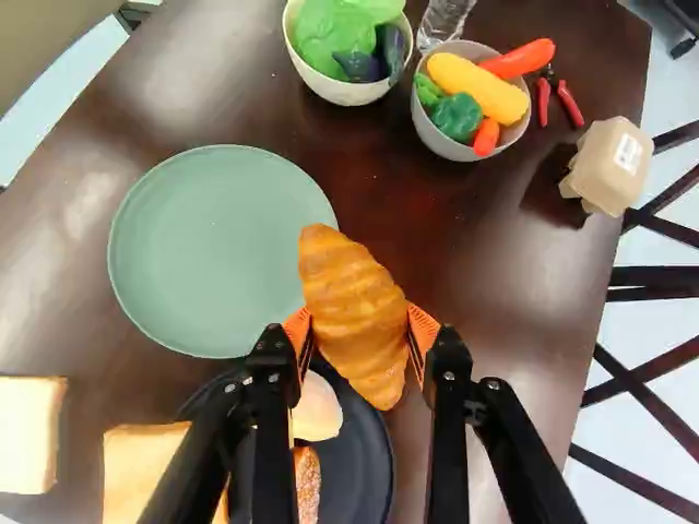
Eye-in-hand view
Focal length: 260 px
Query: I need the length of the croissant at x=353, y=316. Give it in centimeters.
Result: ~13.2 cm
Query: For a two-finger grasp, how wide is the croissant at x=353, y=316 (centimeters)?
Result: ~6.3 cm
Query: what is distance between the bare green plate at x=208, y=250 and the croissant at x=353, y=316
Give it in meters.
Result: ~0.254 m
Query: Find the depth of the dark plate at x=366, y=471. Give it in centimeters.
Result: ~30.3 cm
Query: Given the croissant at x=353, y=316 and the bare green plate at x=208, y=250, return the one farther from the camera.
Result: the bare green plate
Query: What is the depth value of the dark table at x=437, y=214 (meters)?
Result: ~0.380 m
